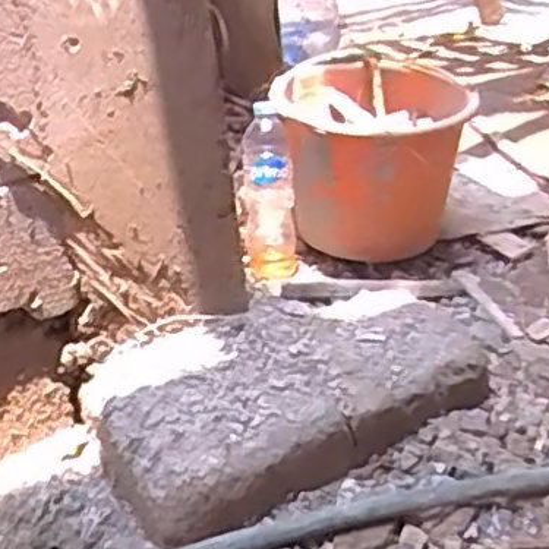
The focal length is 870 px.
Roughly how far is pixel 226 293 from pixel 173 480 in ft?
0.875

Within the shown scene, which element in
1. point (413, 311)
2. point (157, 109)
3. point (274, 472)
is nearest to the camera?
point (274, 472)

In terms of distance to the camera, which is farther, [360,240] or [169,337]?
[360,240]

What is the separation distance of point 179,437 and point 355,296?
0.348m

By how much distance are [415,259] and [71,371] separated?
542mm

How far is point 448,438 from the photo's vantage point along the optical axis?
3.072 feet

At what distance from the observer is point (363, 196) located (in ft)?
3.995

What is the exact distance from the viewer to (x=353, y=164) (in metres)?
1.167

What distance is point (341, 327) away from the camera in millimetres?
1022

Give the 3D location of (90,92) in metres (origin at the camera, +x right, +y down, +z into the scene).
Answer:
(-0.189, -0.186, 0.887)

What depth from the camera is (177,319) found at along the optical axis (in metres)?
1.027

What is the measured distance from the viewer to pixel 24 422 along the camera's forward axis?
99.6 centimetres

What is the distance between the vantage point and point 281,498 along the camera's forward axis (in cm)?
88.5

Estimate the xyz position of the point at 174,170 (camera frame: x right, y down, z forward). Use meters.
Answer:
(-0.116, -0.122, 1.015)

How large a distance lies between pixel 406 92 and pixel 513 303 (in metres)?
0.374

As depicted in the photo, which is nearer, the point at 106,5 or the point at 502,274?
the point at 106,5

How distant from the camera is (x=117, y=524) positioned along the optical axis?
36.40 inches

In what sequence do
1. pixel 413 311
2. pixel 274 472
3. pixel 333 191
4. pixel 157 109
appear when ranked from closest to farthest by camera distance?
pixel 274 472 < pixel 157 109 < pixel 413 311 < pixel 333 191

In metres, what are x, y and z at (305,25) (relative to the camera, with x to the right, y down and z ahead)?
(0.083, -0.673, 2.318)

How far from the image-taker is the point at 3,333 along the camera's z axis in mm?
951

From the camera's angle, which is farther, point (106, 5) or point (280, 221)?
point (280, 221)

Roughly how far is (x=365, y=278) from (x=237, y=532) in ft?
1.452

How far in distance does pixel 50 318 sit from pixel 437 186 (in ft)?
1.719
